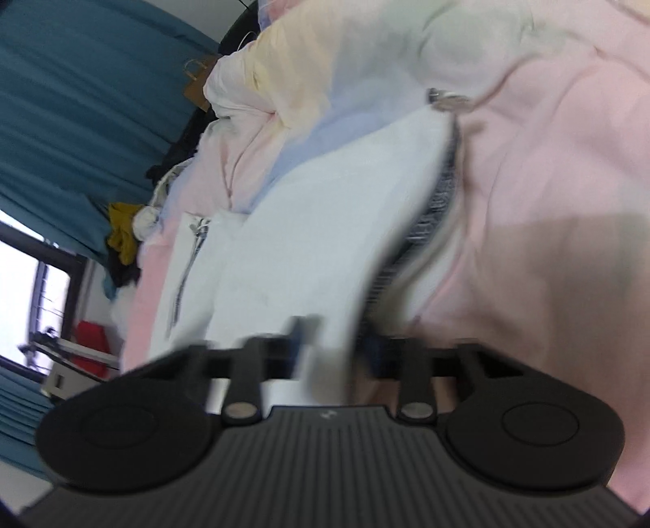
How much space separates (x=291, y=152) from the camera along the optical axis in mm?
308

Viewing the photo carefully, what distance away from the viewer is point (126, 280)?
1.091 m

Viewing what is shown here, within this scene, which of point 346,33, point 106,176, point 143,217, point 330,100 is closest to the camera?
point 346,33

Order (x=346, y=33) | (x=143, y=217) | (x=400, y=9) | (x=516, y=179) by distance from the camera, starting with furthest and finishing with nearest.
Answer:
(x=143, y=217) → (x=346, y=33) → (x=400, y=9) → (x=516, y=179)

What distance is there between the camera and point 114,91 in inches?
44.85

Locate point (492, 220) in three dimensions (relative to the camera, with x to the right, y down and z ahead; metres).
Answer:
(0.076, -0.016, 0.128)

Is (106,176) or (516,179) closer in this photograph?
(516,179)

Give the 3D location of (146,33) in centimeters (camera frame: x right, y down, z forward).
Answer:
(-106.0, -126.6, 113.1)

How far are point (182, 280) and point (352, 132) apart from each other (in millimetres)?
291

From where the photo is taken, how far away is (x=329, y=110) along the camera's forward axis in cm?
27.8

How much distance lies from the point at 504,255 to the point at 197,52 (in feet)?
6.345

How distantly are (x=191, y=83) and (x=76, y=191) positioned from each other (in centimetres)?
83.2

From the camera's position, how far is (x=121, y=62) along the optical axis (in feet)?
3.623

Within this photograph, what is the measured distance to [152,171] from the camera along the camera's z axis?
3.783ft

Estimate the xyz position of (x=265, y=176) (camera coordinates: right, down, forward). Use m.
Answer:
(-0.074, -0.088, 0.328)

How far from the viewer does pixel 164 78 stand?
1.297 metres

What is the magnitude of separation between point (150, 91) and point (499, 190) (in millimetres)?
1798

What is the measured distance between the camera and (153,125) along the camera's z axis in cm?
133.3

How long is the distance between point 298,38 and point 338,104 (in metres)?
0.098

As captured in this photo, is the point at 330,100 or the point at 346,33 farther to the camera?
the point at 330,100

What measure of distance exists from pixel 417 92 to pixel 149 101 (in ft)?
5.547

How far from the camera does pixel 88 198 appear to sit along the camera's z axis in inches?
46.28

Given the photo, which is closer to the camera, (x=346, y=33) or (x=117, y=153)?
(x=346, y=33)
